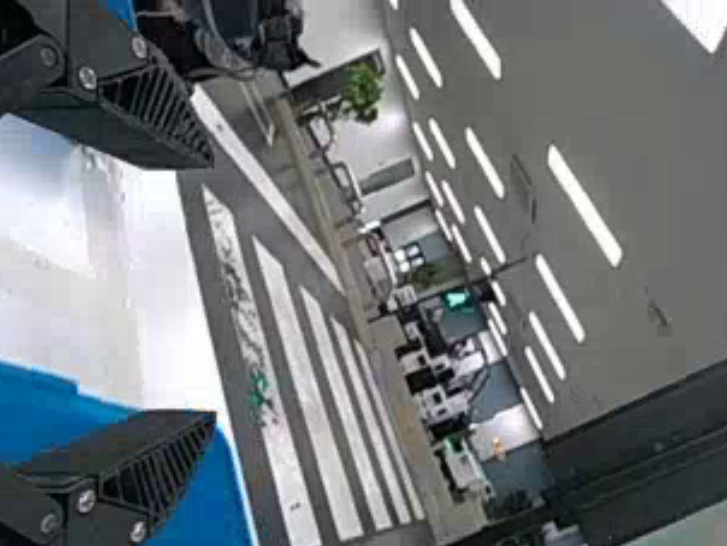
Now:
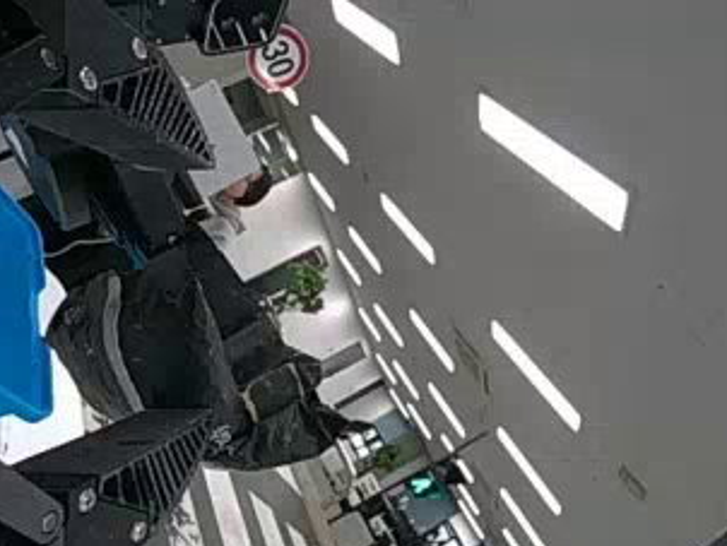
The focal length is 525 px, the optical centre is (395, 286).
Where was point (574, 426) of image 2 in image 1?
[613, 263]
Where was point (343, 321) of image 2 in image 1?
[395, 135]
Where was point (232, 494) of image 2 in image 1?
[284, 284]
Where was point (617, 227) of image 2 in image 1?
[712, 47]
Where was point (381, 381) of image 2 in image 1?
[428, 201]
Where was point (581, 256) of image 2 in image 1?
[662, 81]
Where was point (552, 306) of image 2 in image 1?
[617, 136]
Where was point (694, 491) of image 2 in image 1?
[717, 332]
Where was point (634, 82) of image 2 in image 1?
out of view
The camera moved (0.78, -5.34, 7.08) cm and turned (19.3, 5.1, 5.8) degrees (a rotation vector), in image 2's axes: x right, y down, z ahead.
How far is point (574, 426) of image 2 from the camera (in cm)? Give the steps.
Same point in image 1: (613, 263)
Lens distortion: small
With the camera's turn undone = (613, 263) rotated by (-19.3, -5.1, -5.8) degrees = (572, 422)
Parallax in y = 422 - 426 = -4 px, too small to triangulate
Estimated depth ~ 444.4 cm
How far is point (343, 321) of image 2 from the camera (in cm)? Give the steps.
Same point in image 1: (395, 135)
Lens distortion: small
With the camera's turn undone = (395, 135) rotated by (-19.3, -5.1, -5.8) degrees = (343, 318)
Parallax in y = 318 - 321 = -3 px, too small to triangulate
Estimated depth ~ 806.4 cm
